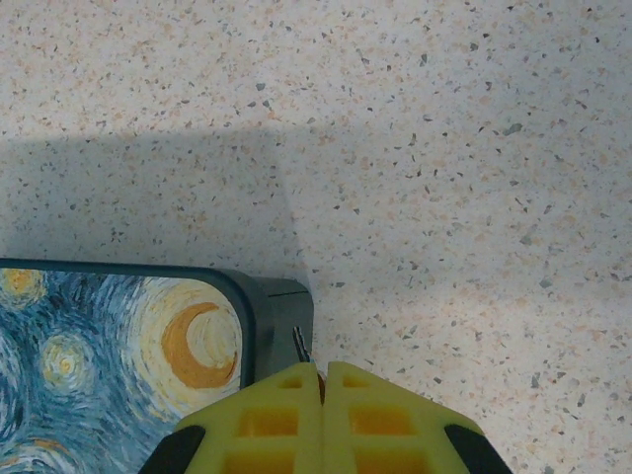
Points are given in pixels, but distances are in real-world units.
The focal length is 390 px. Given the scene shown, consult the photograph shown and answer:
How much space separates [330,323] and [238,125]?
0.318 feet

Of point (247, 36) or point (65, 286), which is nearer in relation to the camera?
point (65, 286)

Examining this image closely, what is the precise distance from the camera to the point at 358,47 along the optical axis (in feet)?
0.550

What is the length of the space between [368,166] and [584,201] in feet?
0.271

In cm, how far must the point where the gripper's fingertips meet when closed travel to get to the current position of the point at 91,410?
5.8

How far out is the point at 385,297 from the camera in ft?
0.510

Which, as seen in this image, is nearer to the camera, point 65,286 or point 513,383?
point 65,286

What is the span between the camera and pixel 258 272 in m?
0.167

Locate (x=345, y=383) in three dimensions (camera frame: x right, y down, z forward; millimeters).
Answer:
(6, 30, 81)

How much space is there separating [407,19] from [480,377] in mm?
150

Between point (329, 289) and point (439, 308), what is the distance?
0.146ft

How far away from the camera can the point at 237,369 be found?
88 millimetres

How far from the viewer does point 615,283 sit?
5.49 inches

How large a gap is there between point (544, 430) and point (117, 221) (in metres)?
0.200

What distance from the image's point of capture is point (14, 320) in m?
0.101

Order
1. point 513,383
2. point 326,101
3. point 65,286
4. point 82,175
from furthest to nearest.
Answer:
point 82,175
point 326,101
point 513,383
point 65,286

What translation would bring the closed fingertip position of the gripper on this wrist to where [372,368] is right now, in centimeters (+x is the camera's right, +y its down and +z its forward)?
(2.1, 1.6, 6.1)

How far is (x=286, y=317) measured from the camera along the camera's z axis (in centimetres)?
12.6

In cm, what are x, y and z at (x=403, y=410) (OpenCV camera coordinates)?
(1.5, 3.0, 6.9)

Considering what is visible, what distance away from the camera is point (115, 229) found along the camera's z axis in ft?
0.602

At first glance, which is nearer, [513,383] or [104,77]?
[513,383]

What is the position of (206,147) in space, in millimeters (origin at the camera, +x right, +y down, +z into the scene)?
(-51, -43, 178)

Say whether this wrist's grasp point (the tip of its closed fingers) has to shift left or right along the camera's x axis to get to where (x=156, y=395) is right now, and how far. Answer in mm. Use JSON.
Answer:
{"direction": "left", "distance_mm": 40}

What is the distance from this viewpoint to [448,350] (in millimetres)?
149

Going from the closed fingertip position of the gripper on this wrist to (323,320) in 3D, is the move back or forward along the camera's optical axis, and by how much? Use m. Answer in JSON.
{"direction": "forward", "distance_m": 0.067}

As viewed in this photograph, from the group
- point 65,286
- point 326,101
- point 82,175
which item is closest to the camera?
point 65,286

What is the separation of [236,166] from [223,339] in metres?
0.103
